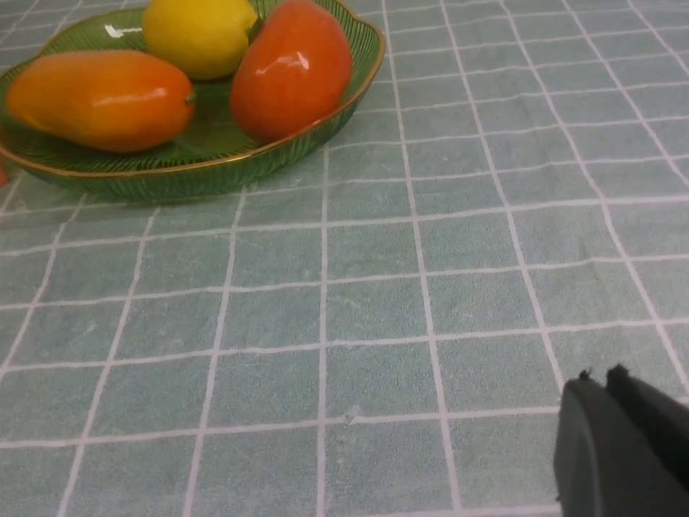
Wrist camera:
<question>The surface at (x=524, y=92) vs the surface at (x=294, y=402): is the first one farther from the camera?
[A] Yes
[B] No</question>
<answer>[A] Yes</answer>
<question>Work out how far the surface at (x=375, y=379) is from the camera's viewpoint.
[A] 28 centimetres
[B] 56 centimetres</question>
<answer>[A] 28 centimetres</answer>
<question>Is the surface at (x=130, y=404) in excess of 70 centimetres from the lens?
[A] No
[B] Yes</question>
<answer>[A] No</answer>
